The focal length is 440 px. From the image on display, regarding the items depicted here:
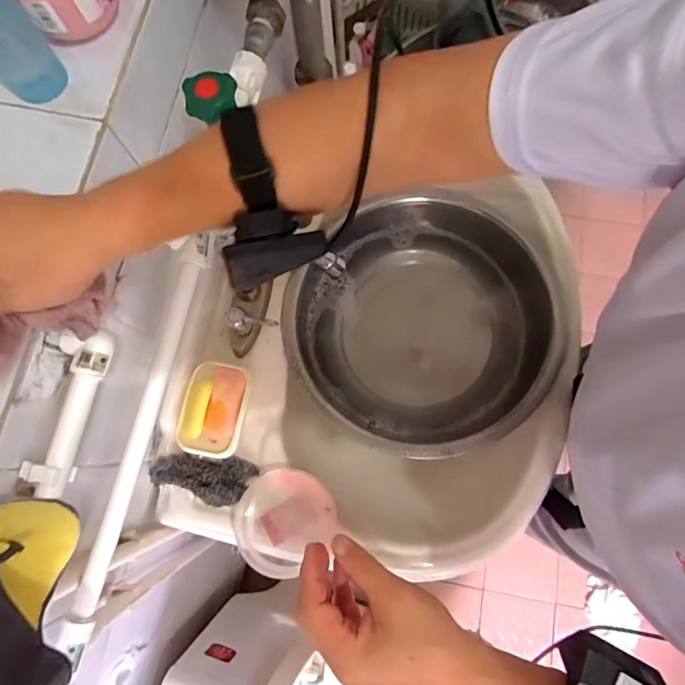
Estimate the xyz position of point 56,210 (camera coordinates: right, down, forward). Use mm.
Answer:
(-171, -79, 262)

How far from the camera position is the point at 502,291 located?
67.7cm

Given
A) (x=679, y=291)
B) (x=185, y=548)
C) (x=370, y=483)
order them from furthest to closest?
(x=185, y=548) → (x=370, y=483) → (x=679, y=291)

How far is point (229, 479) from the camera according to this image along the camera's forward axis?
561 millimetres

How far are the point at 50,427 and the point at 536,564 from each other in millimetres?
1375

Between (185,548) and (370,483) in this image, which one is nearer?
(370,483)

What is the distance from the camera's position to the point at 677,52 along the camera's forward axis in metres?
0.19

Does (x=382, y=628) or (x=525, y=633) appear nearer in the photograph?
(x=382, y=628)

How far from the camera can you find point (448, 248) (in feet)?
2.35

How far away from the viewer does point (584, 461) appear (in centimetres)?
35.7

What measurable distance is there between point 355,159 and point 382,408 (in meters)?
0.45

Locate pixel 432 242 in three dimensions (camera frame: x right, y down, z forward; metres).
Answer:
(0.145, -0.163, 0.715)

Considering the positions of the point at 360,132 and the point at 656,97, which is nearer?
the point at 656,97

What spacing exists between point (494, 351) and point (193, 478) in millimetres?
453

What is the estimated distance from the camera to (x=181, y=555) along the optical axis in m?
0.70

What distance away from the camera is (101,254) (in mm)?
273

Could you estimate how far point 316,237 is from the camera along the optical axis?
29.8 cm

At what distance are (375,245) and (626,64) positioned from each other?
0.52 metres

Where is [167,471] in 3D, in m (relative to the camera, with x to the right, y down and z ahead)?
(-0.217, 0.160, 0.545)

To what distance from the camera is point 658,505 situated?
0.846 feet

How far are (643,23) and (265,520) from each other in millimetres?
564

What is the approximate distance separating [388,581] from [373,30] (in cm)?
136.9

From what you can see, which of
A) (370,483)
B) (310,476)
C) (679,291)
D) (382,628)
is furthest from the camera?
(370,483)
